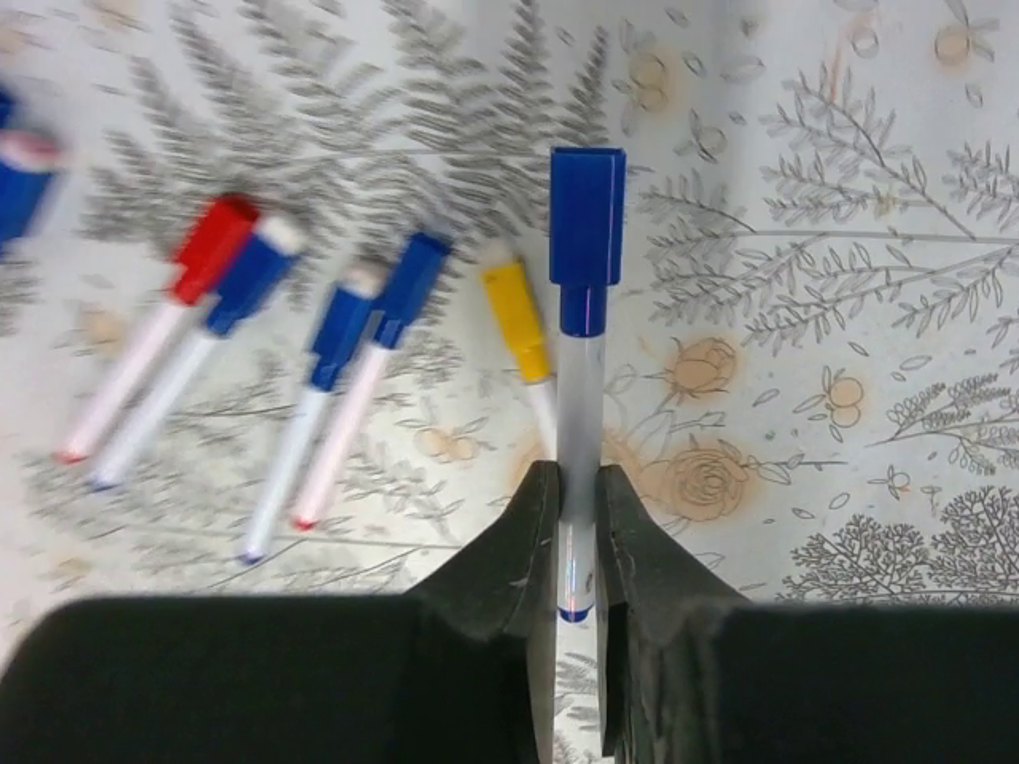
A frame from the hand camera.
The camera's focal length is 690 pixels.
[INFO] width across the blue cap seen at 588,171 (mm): 12
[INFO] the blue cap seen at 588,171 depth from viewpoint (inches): 4.6
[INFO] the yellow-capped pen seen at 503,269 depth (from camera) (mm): 186
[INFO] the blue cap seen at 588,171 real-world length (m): 0.033
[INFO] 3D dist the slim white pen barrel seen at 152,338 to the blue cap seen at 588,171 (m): 0.153
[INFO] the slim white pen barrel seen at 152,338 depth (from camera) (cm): 20.0
